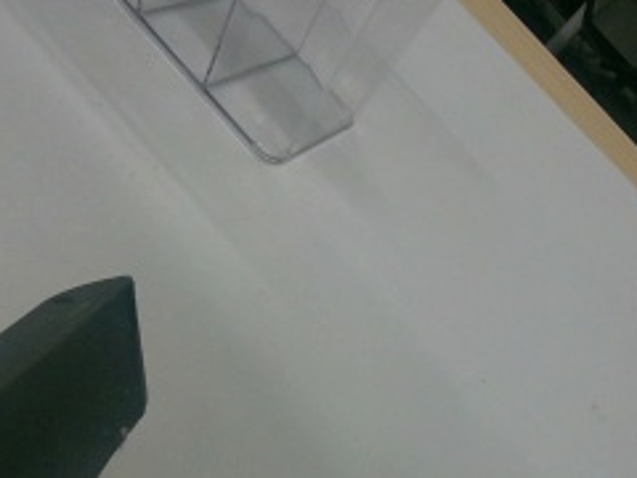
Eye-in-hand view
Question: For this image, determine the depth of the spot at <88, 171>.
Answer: 8 inches

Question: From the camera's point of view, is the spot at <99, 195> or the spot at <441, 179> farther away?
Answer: the spot at <441, 179>

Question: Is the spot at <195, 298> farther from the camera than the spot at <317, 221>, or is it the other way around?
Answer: the spot at <317, 221>

